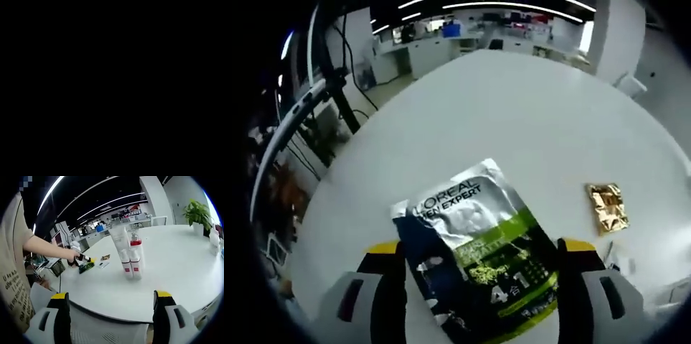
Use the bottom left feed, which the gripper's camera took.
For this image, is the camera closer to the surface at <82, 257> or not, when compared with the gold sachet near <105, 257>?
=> Yep
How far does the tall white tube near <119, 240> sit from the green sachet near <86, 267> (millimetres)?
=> 314 millimetres
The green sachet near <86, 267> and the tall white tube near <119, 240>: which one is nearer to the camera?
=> The tall white tube
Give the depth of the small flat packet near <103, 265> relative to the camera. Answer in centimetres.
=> 43.9 centimetres
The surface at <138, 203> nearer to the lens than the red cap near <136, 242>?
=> Nope
